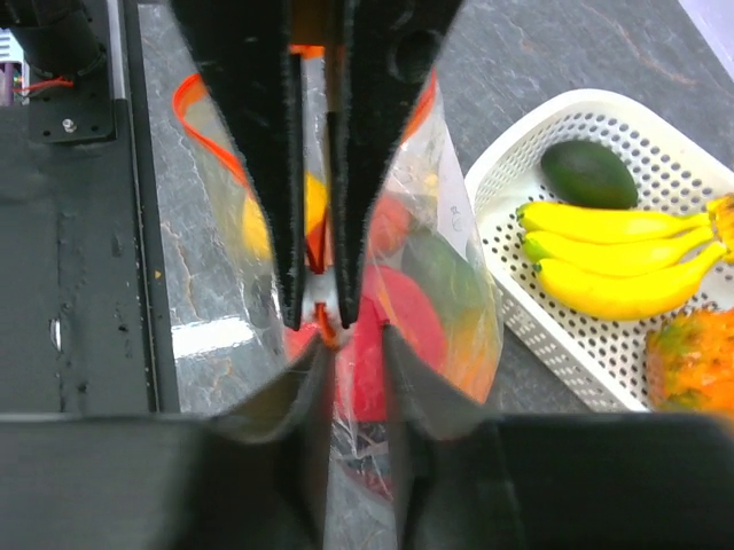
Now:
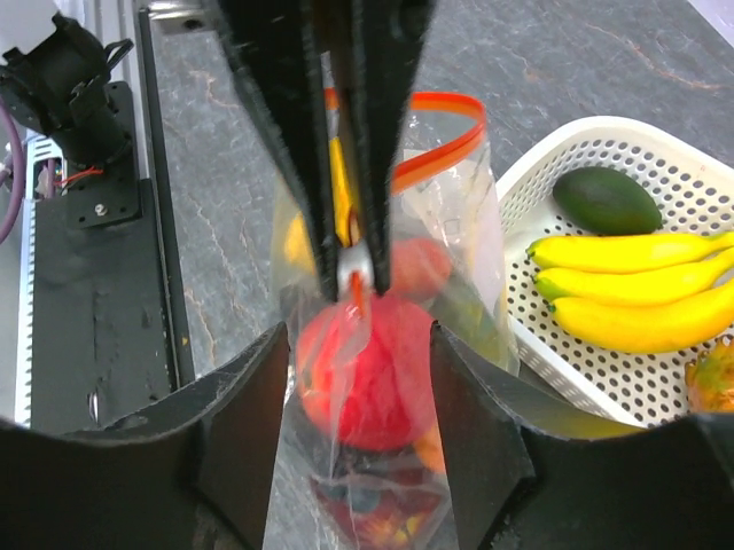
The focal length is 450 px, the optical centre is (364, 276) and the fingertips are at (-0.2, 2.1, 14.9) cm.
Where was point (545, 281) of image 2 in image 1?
[532, 242]
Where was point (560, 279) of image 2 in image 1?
[546, 241]
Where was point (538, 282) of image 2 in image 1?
[526, 242]
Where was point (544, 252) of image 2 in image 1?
[531, 215]
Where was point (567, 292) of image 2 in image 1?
[552, 254]
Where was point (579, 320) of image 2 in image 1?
[559, 283]
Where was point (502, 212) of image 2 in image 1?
[496, 172]
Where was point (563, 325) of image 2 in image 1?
[544, 287]
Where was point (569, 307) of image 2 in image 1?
[552, 270]
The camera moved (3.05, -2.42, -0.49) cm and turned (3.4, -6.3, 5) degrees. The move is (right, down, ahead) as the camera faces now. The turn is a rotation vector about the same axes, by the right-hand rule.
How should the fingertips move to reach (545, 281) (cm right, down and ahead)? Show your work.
Match in image 1: (532, 242)
Lens distortion: small
Corrected for the turn = (532, 242) rotated by (-3.4, 6.3, -5) degrees = (588, 250)
Disparity in x = 588 - 545 = 43 px
Pixels from centre = 588 - 364 = 224 px
Depth = (focal length * move right - pixels from centre * move ahead) / disparity = (450 * 3.05 - 224 * (-0.49)) / 43 = (1372.5 - (-109.76)) / 43 = 1482.26 / 43 = 34.5 cm
Right of the camera = (x - centre x) * depth / focal length = (545 - 364) * 34.5 / 450 = 13.9 cm
Down from the camera = (y - centre y) * depth / focal length = (281 - 276) * 34.5 / 450 = 0.4 cm
Offset = (right, down, depth) - fingertips = (13.9, 0.4, 34.5) - (-0.2, 2.1, 14.9) = (14.1, -1.7, 19.6) cm
Between the fingers? no
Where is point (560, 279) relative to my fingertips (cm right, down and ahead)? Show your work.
Match in image 1: (546, 241)
Lens distortion: small
Corrected for the turn = (546, 241) rotated by (-3.4, 6.3, -5) degrees = (603, 248)
Disparity in x = 603 - 560 = 43 px
Pixels from centre = 603 - 364 = 239 px
Depth = (focal length * move right - pixels from centre * move ahead) / disparity = (450 * 3.05 - 239 * (-0.49)) / 43 = (1372.5 - (-117.11)) / 43 = 1489.61 / 43 = 34.6 cm
Right of the camera = (x - centre x) * depth / focal length = (560 - 364) * 34.6 / 450 = 15.1 cm
Down from the camera = (y - centre y) * depth / focal length = (279 - 276) * 34.6 / 450 = 0.2 cm
Offset = (right, down, depth) - fingertips = (15.1, 0.2, 34.6) - (-0.2, 2.1, 14.9) = (15.3, -1.9, 19.7) cm
Between the fingers? no
